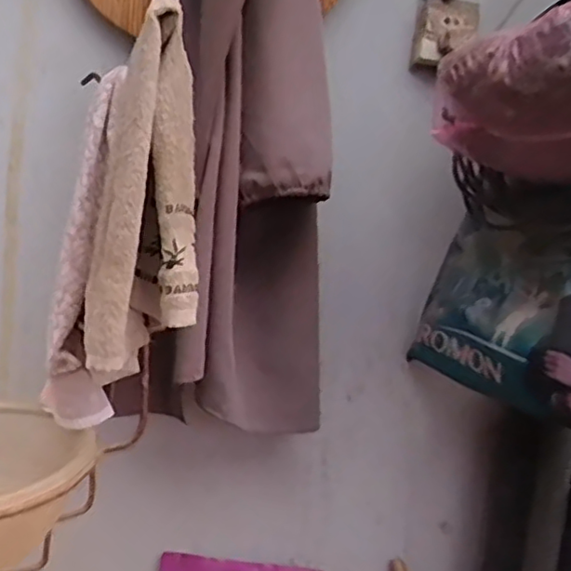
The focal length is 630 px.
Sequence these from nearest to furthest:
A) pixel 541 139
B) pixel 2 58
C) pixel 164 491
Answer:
1. pixel 541 139
2. pixel 2 58
3. pixel 164 491

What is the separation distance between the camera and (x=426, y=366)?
102.2 cm

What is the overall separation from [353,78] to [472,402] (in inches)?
24.14

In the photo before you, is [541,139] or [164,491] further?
[164,491]

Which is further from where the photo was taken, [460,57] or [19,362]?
[19,362]

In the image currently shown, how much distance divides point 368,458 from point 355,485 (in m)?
0.055

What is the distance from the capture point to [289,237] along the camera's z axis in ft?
3.069

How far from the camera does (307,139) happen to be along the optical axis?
2.846ft

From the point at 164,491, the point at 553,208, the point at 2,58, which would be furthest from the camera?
the point at 164,491

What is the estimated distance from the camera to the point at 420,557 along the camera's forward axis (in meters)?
1.110

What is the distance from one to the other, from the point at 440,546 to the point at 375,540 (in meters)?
0.114

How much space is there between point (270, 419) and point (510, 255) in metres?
0.399

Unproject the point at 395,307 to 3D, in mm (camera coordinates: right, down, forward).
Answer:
(183, 38, 1083)

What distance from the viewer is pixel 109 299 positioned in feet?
1.996

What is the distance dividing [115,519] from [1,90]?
733mm

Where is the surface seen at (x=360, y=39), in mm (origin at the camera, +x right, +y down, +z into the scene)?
(127, -430, 1132)

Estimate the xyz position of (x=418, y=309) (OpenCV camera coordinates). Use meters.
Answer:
(0.218, 0.041, 1.075)

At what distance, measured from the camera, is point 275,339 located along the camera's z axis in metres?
0.927

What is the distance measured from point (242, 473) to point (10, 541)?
1.343 ft

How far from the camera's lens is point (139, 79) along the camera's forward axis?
0.597 m

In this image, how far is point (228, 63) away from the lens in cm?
87.5

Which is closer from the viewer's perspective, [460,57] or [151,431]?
[460,57]

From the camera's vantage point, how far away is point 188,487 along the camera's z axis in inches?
41.94
